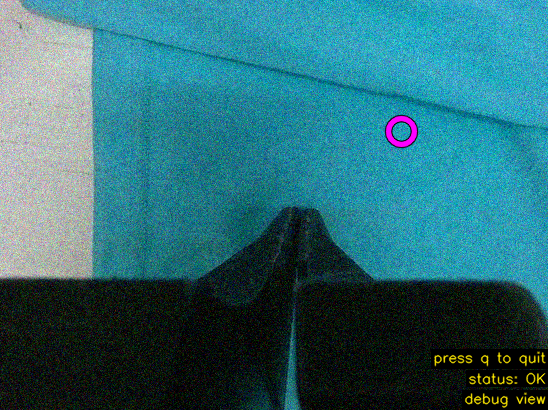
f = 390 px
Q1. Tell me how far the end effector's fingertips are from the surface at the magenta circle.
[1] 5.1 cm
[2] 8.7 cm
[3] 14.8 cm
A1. [1]

